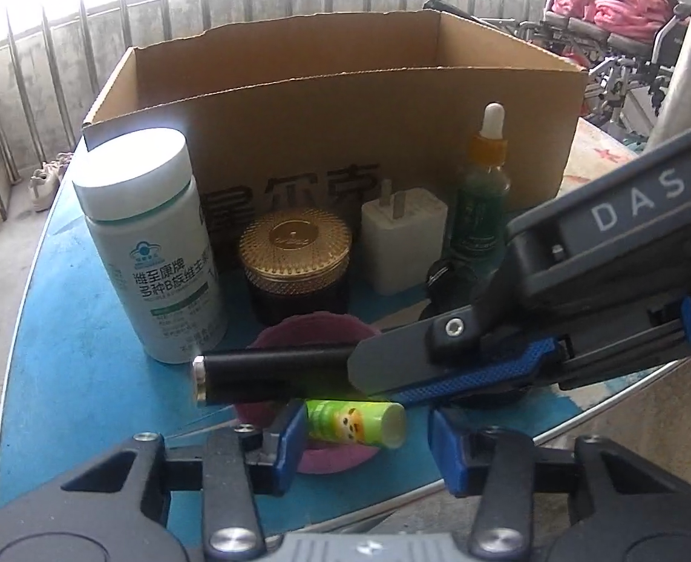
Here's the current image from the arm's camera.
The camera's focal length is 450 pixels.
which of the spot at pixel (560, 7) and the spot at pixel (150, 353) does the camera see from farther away the spot at pixel (560, 7)
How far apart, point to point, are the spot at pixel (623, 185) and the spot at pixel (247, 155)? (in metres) 0.193 meters
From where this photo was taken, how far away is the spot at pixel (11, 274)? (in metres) 1.026 meters
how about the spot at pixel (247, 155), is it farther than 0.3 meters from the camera no
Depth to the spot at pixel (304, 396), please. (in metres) 0.167 meters
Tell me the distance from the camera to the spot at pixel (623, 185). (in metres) 0.072 meters
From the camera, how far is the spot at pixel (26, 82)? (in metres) 1.276 meters
